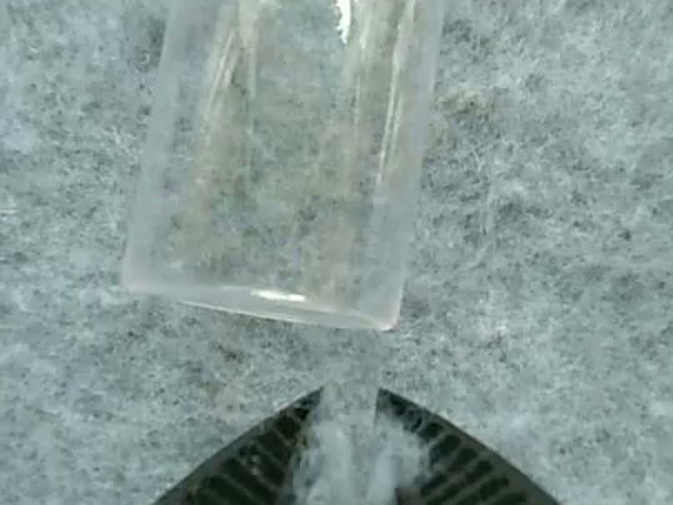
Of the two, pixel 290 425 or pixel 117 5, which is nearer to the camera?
pixel 290 425

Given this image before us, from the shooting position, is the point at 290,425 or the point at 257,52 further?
the point at 257,52

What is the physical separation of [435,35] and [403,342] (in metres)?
0.056

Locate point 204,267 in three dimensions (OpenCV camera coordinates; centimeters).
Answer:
(-2.4, 0.3, 13.7)

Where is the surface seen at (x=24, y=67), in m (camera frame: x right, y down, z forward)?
(-0.057, -0.034, 0.144)

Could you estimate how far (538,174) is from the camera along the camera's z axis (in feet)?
0.442

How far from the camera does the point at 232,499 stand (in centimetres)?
10.0

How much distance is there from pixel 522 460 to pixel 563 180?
0.165 ft

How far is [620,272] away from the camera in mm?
132

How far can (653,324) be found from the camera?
13.0cm

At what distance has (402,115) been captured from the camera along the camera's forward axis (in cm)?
13.8

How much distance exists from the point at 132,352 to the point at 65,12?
0.064m

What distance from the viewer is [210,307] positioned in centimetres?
13.6

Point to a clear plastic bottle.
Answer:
(282, 119)

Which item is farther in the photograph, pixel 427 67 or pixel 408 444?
pixel 427 67

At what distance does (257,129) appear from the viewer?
0.139 metres

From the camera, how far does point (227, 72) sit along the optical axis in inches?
5.54

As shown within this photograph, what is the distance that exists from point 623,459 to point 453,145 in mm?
63
